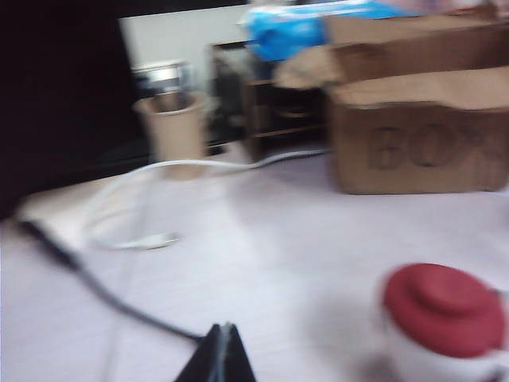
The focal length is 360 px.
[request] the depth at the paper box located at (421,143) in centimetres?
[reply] Somewhere near 36.4 cm.
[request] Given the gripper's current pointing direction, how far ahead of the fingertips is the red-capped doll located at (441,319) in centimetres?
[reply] Still 6.3 cm.
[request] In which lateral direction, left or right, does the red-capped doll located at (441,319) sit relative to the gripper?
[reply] For the red-capped doll located at (441,319), it's right.
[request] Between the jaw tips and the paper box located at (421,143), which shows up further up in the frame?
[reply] In the frame, the paper box located at (421,143) appears further up.
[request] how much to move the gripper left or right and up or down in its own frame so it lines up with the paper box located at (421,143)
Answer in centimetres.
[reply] In the tool frame, pointing the fingers straight at the paper box located at (421,143) calls for a shift of 16.8 cm right and 5.5 cm down.
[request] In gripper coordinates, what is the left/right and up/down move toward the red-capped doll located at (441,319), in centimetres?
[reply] The gripper should go 9.8 cm right and 6.4 cm down.
